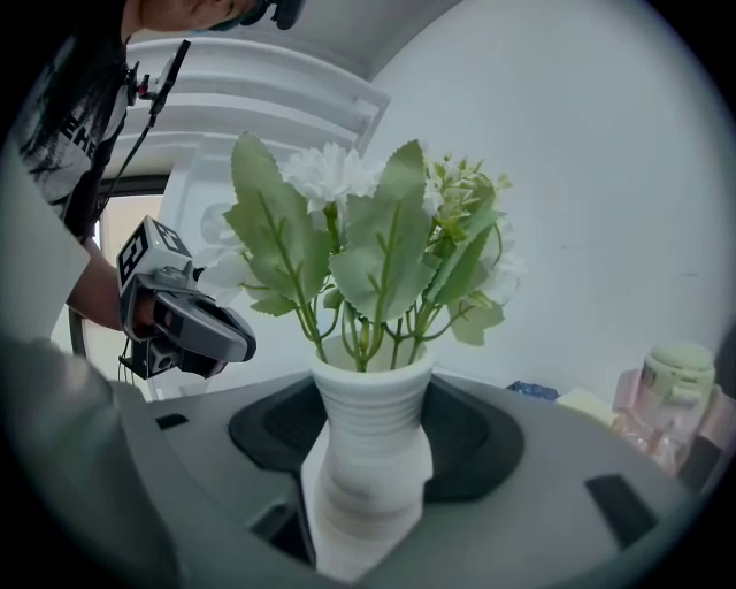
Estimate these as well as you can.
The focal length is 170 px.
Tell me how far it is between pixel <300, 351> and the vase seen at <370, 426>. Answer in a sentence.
The vase seen at <370, 426> lies at a distance from pixel <300, 351> of about 45.3cm.
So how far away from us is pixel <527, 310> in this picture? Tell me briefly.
Pixel <527, 310> sits 29.8cm from the camera.
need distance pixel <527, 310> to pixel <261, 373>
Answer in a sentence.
The segment joining pixel <527, 310> and pixel <261, 373> has a length of 66.7cm.
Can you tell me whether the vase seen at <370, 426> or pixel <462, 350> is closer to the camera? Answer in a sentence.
Between the vase seen at <370, 426> and pixel <462, 350>, the one that comes first in depth is the vase seen at <370, 426>.
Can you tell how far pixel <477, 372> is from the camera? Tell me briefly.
Measured from the camera, pixel <477, 372> is 38.9cm away.
